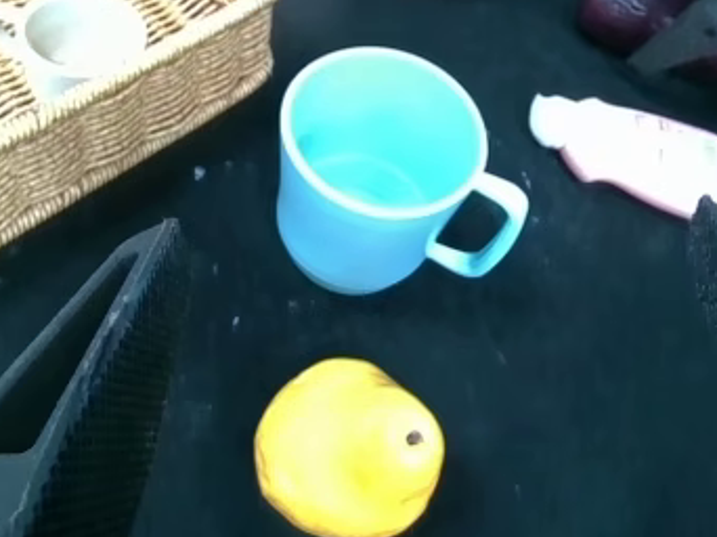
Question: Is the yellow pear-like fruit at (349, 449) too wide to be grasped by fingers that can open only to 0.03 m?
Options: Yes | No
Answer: Yes

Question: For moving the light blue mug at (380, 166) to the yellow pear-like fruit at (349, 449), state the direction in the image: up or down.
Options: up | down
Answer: down

